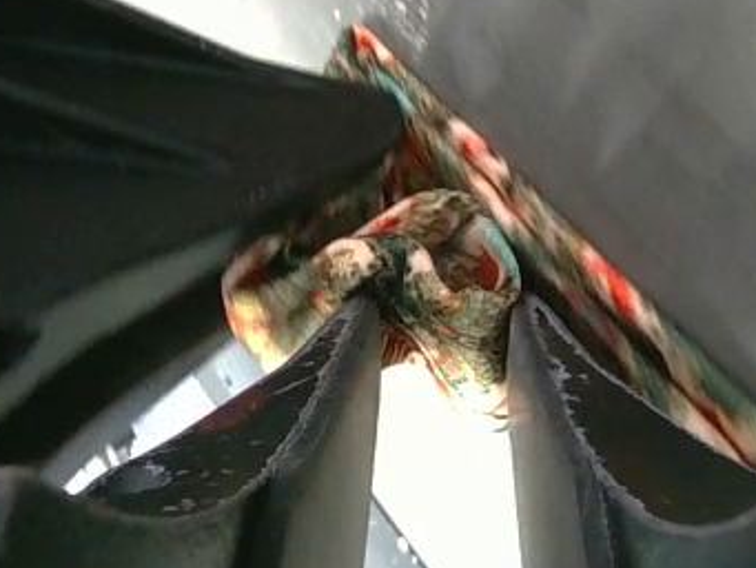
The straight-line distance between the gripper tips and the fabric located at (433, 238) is 1.2 centimetres.
